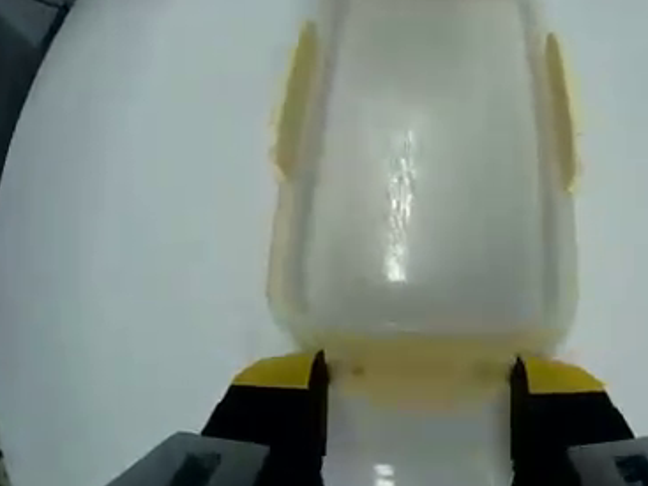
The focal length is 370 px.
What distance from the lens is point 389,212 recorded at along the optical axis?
0.126 metres

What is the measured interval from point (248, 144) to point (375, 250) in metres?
0.075

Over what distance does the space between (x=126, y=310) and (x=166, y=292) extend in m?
0.028

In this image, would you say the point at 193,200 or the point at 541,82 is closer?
the point at 541,82

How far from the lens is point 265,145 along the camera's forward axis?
155 mm

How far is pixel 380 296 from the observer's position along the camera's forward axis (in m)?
0.124

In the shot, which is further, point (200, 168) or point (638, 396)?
point (200, 168)

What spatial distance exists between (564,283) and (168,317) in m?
0.159

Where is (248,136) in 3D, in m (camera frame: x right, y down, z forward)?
(-0.035, -0.045, 0.158)

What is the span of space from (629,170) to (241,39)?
7.75 inches

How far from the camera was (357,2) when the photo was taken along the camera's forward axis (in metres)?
0.148

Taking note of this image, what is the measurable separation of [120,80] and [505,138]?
213 millimetres

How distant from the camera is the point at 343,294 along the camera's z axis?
0.127m

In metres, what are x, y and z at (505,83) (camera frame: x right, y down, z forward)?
(0.070, -0.062, 0.124)

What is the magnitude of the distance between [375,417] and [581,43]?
0.190 metres

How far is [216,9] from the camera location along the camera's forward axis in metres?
0.181

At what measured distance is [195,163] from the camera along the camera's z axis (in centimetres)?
16.2

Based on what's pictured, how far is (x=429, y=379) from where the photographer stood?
0.117 m

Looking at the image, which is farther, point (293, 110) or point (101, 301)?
point (101, 301)

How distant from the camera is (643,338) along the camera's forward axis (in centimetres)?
10.4

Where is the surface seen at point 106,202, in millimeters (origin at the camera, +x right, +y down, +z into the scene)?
(-116, -16, 173)
